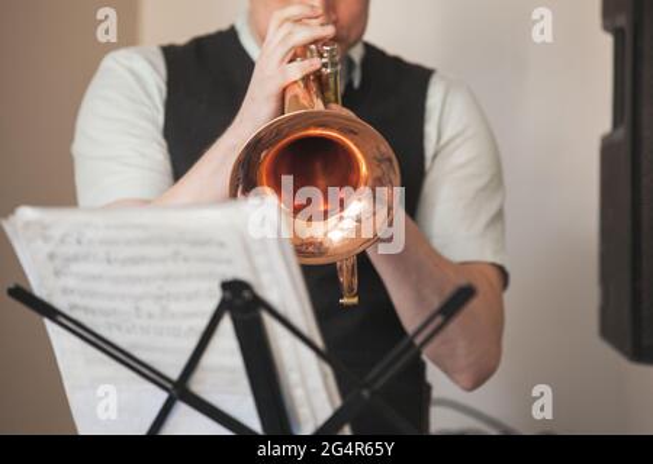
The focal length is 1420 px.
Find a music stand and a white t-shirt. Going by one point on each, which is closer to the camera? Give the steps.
Music stand: pixel (260, 358), depth ≈ 111.1 cm
White t-shirt: pixel (148, 171), depth ≈ 169.7 cm
Comparison: 111.1 < 169.7
Closer: music stand
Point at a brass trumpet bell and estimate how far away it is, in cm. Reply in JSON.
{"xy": [319, 170], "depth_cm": 145.2}
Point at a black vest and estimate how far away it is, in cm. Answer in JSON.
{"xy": [386, 112], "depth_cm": 179.5}
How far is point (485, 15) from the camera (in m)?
2.199
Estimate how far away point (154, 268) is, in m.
1.110
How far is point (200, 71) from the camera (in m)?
1.779
